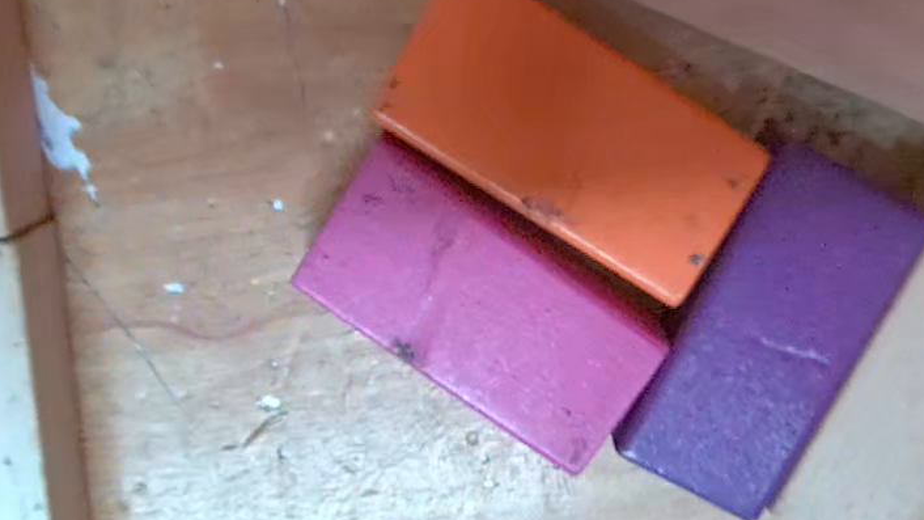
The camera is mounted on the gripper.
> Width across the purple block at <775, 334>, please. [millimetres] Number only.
31
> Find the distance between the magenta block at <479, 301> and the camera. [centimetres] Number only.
15.1
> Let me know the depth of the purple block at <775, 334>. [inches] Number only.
6.0
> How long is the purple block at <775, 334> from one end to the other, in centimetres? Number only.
6.0
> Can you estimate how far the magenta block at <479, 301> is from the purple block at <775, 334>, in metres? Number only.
0.051
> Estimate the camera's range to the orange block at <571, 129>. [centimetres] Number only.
14.5
